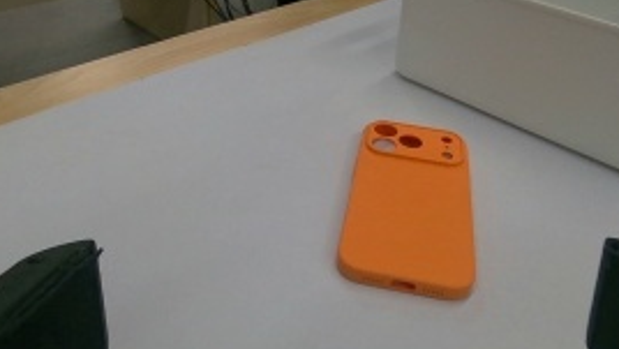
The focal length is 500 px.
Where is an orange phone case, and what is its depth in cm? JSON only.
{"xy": [407, 232], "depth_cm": 28.6}
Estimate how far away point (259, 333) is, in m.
0.244
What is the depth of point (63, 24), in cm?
195.2
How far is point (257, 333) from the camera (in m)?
0.244
